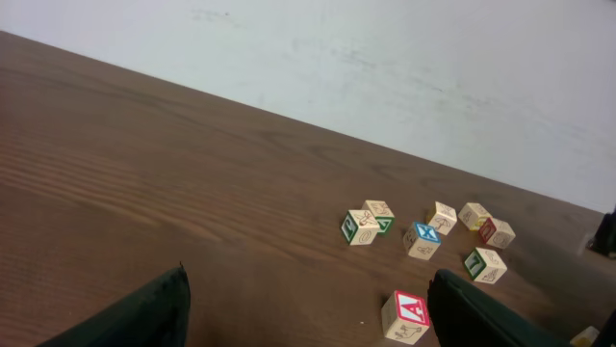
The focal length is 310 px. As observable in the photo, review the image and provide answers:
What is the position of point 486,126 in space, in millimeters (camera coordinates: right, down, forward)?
(344, -93, 608)

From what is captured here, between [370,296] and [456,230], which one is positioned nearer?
[370,296]

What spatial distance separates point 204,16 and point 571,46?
24.61 inches

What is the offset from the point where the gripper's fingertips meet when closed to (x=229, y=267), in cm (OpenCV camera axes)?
(-7.3, 5.2, 19.2)

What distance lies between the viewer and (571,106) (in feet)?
1.910

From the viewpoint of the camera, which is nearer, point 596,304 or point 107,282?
point 107,282

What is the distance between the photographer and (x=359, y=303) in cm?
30.0

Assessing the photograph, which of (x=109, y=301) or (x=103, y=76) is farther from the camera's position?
(x=103, y=76)

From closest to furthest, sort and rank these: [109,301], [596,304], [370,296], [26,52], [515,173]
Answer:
[109,301]
[370,296]
[596,304]
[26,52]
[515,173]

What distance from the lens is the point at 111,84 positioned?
49.9 centimetres

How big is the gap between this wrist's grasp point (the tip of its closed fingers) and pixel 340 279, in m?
0.236

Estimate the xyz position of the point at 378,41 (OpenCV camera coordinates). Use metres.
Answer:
(0.117, -0.226, 0.532)

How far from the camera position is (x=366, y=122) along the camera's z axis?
1.999ft

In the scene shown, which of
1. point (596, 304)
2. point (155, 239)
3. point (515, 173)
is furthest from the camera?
point (515, 173)

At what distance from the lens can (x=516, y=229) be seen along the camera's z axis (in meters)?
0.519

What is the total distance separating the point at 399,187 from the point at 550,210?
0.367 m

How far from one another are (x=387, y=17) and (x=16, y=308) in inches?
22.23

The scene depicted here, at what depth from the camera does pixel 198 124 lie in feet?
1.575

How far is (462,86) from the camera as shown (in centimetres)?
56.7

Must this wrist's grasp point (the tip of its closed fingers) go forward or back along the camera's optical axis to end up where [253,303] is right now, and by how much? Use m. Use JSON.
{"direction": "forward", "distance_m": 0.170}

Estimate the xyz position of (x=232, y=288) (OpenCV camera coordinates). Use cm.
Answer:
(-6.8, 9.9, 27.0)

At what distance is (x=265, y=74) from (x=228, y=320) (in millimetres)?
435

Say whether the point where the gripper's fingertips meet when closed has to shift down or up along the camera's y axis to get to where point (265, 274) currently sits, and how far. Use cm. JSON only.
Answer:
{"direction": "down", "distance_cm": 6.0}

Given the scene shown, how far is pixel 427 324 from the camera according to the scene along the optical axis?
0.265 meters

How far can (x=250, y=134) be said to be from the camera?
505 mm

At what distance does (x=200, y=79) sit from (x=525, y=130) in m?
0.631
